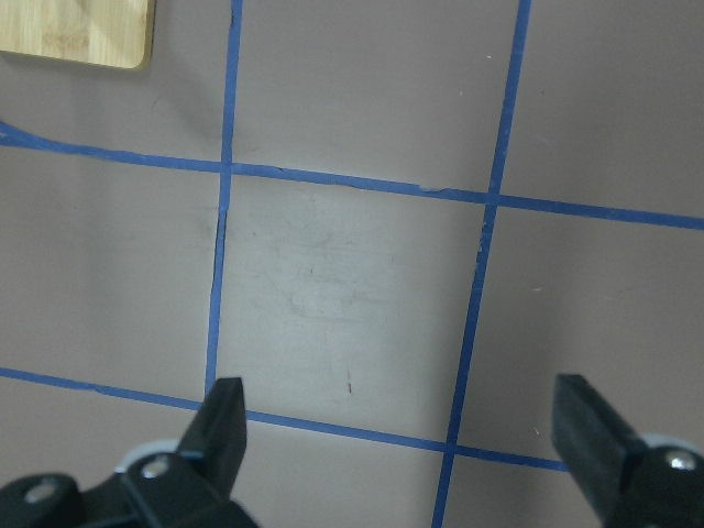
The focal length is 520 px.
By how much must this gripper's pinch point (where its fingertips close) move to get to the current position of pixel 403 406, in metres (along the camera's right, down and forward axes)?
(0.029, 0.098, 0.329)

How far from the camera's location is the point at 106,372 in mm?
517

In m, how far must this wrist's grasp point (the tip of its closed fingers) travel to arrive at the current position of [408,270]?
0.308

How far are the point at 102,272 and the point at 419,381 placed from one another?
0.322 m

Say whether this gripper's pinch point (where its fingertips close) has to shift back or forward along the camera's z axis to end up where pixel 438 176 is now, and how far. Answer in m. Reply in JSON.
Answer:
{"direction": "forward", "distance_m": 0.287}

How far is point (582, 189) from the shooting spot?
17.08 inches

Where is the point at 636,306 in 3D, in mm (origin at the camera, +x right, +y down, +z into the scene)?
(239, 38, 446)

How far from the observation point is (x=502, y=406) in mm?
476

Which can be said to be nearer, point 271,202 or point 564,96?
point 564,96

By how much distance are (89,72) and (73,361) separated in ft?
0.924

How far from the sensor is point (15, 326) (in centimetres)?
51.9

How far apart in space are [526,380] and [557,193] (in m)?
0.170

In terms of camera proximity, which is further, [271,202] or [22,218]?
[22,218]

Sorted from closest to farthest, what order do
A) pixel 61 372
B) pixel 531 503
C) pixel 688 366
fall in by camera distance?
pixel 688 366, pixel 531 503, pixel 61 372

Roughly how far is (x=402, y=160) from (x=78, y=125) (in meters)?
0.300

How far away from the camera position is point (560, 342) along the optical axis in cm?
45.9

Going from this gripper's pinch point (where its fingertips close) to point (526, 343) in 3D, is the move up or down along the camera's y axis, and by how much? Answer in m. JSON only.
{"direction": "down", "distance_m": 0.034}

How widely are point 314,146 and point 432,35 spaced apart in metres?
0.135

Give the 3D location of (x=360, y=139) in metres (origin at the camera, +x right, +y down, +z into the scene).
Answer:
(0.000, -0.108, 0.448)

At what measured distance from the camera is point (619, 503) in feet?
0.263

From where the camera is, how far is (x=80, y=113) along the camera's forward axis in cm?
47.3

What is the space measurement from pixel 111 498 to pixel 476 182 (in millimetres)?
393

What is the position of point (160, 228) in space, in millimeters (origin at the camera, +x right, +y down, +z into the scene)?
(-189, -32, 484)

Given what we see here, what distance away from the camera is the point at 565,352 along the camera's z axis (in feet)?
1.511

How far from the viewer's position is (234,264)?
48.2 cm

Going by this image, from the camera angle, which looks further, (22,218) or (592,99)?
(22,218)

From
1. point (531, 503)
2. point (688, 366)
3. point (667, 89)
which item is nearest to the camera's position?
point (667, 89)
